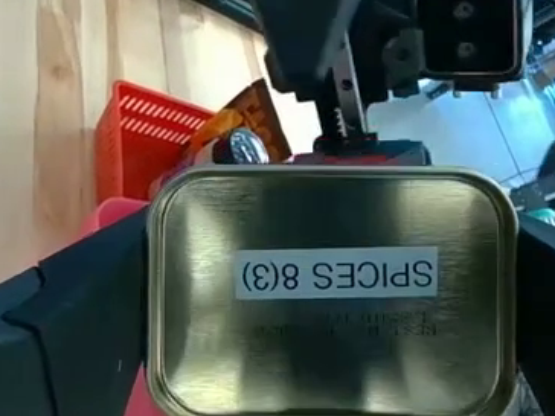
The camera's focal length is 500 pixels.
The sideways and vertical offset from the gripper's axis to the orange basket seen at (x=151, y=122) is 13.6 centimetres left and 8.8 centimetres down.
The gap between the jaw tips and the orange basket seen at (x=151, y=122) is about 37.8 centimetres.
